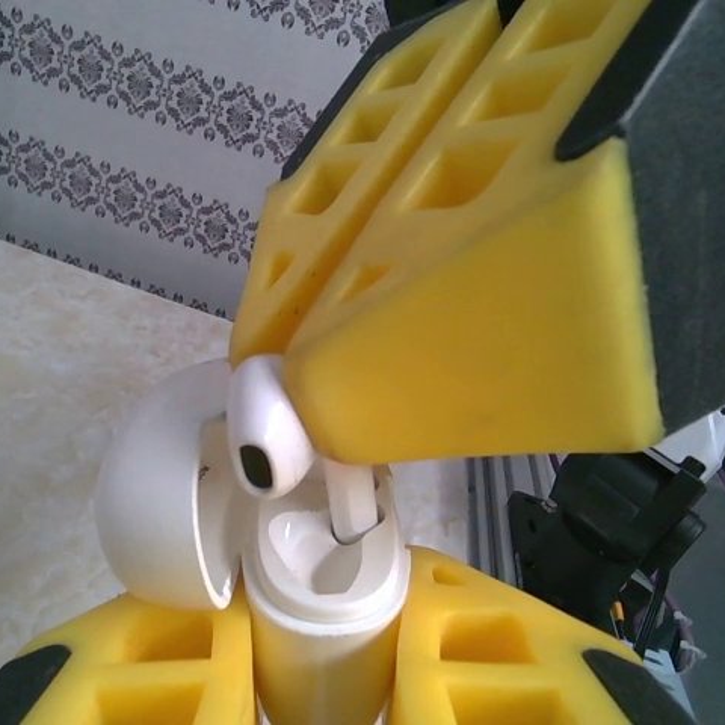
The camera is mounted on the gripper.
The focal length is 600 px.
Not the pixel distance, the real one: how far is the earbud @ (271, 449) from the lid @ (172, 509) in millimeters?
12 mm.
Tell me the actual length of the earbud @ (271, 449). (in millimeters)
15 mm.
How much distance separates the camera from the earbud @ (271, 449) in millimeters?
64 mm.
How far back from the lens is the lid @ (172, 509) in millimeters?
63 mm.
